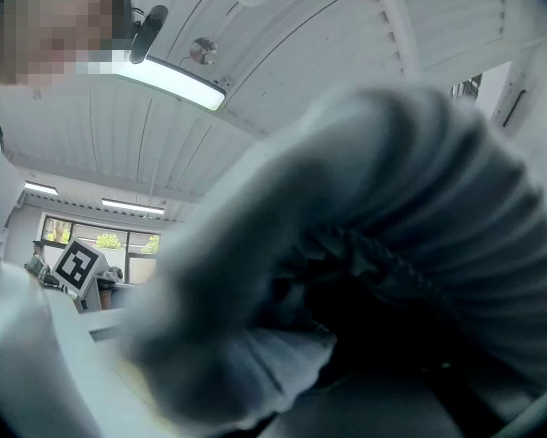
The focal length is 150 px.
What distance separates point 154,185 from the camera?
2.306 meters

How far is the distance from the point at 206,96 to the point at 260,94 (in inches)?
24.69

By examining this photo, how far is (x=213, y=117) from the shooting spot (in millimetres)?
1276

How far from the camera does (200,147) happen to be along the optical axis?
179.5cm

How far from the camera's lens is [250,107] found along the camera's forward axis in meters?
1.397

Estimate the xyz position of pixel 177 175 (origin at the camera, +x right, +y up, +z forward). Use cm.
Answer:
(-161.2, 71.0, 222.8)

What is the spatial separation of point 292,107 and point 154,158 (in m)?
2.002

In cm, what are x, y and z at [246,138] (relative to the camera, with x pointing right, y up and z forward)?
(-31.9, 93.4, 160.6)

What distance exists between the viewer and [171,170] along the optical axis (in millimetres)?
2082

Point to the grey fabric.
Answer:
(406, 217)

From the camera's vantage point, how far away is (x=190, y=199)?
283.2 centimetres

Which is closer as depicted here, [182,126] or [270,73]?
[270,73]

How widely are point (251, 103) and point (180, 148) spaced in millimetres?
1120

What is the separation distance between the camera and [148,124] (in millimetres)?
1248

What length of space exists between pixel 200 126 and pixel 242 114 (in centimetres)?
51.9

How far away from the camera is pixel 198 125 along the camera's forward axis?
4.848ft
